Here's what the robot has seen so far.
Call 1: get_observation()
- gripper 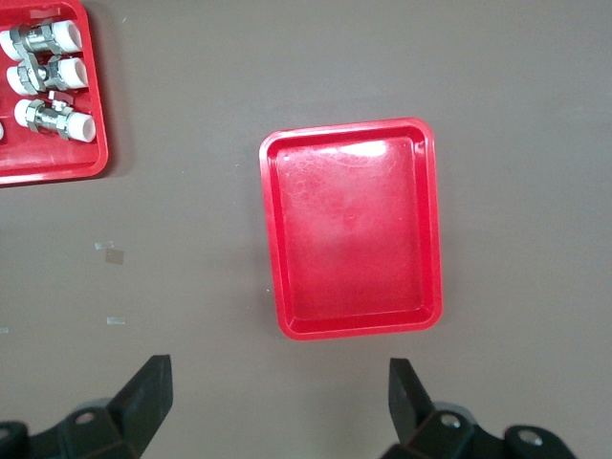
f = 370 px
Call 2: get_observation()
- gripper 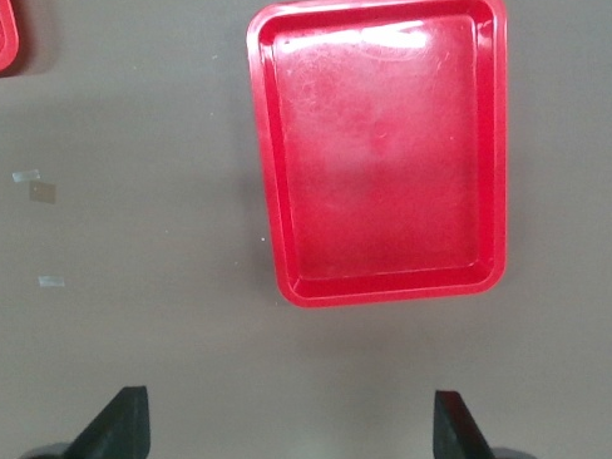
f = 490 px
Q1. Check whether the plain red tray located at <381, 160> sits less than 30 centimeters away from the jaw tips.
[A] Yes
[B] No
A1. [B] No

